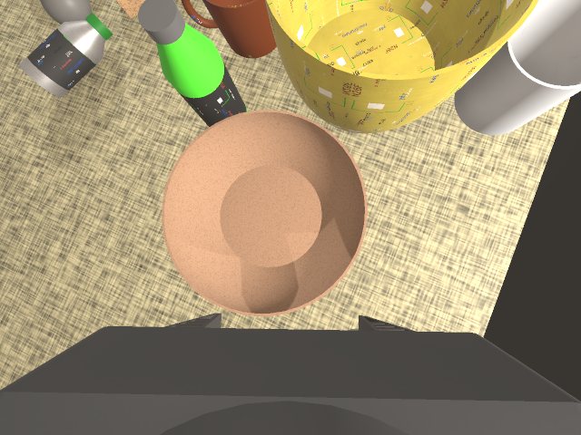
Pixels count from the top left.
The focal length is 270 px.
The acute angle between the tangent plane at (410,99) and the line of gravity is 1 deg.
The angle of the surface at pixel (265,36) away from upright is 7 deg.
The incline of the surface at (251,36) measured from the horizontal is 84 deg.
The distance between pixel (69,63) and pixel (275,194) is 32.2 centimeters.
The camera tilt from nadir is 9 deg.
